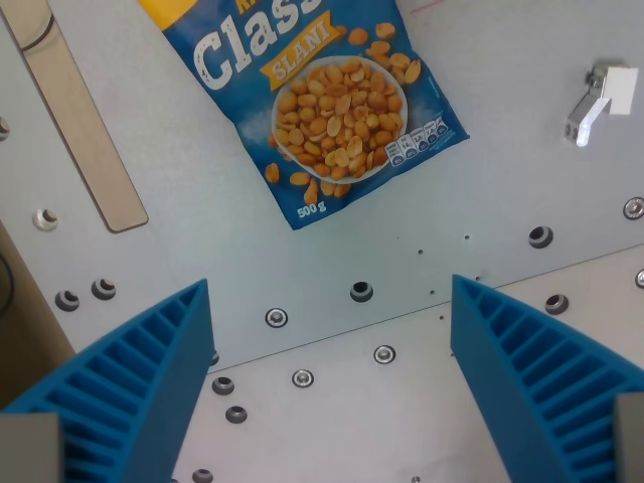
The flat wooden strip seen at (75, 121) from the small white metal bracket seen at (601, 101), distance? (Unit: cm) A rough figure will do. Number only. 35
Length of the straight line joining the grey metal table seen at (201, 221) and the blue peanut bag seen at (322, 91)? (Unit: cm) A rough figure will do. Number only. 14
Quick one: depth of the surface at (1, 395)? (Unit: cm) A rough figure will do. Number only. 51
How far does the blue peanut bag seen at (322, 91) lie from the point of view of this shot? (Unit: cm) A rough figure will do. Number only. 38
What depth would a depth sensor at the camera report for the flat wooden strip seen at (75, 121)? (Unit: cm) A rough figure will do. Number only. 41
What depth would a depth sensor at the camera report for the small white metal bracket seen at (601, 101)? (Unit: cm) A rough figure will do. Number only. 39
what depth is the grey metal table seen at (201, 221) at
(Unit: cm) A rough figure will do. Number only. 45
How far apart, point to point, are the surface at (300, 144) and the surface at (281, 96)? (Unit: cm) A rough figure will do. Number only. 3
